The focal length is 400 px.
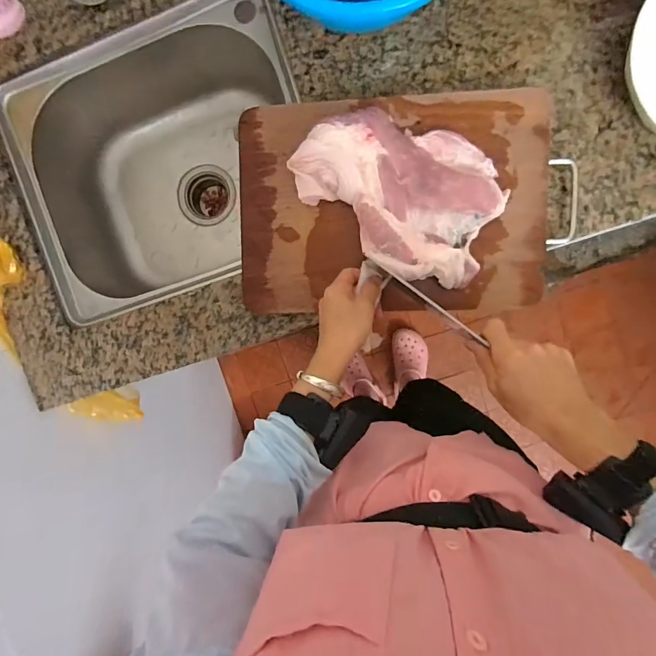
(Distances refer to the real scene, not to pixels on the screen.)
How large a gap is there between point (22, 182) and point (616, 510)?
0.819 metres

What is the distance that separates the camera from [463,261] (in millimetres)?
478

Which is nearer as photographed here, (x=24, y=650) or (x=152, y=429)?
(x=24, y=650)

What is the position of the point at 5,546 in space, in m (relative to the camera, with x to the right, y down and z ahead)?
(-0.471, 0.320, 0.564)

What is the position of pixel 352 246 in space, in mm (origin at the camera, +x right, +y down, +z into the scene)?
(30, -103, 510)

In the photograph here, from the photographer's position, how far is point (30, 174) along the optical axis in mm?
578

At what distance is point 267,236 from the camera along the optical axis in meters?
0.511

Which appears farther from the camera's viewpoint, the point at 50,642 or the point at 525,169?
the point at 50,642

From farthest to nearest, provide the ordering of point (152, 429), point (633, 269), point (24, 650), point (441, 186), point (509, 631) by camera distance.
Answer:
point (633, 269) > point (152, 429) > point (24, 650) > point (441, 186) > point (509, 631)

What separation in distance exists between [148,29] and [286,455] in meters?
0.585

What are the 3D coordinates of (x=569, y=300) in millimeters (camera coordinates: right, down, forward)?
(760, -86, 1301)

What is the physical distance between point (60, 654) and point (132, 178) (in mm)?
792

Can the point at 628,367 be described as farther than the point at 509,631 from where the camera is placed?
Yes

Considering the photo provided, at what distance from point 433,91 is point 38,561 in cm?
89.6

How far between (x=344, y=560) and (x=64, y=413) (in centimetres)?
64.0

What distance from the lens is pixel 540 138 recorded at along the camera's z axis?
1.582 feet

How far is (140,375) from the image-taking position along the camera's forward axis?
22.51 inches

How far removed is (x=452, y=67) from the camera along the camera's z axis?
510 millimetres

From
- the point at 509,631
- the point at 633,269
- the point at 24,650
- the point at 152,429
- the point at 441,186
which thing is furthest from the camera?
the point at 633,269

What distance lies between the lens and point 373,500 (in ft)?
1.200

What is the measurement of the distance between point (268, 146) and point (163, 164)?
11.80 inches

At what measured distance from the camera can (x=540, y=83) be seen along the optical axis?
50.6 centimetres

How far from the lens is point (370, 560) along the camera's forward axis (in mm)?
246
